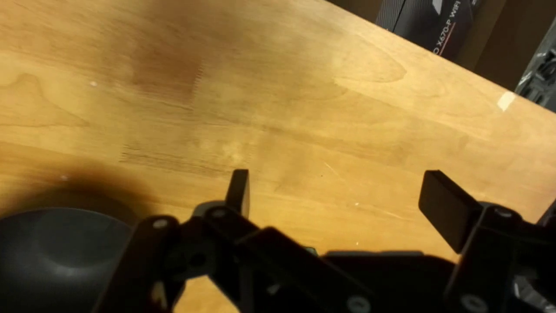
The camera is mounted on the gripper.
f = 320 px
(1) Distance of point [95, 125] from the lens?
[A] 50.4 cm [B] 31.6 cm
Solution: [B] 31.6 cm
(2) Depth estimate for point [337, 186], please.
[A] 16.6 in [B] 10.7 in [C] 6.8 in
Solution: [A] 16.6 in
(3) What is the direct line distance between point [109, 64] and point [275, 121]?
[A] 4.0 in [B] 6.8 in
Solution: [B] 6.8 in
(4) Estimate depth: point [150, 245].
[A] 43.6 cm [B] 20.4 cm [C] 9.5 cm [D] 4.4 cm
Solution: [C] 9.5 cm
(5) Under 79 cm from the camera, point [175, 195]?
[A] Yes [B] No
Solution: [A] Yes
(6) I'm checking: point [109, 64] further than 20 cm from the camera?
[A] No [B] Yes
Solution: [B] Yes
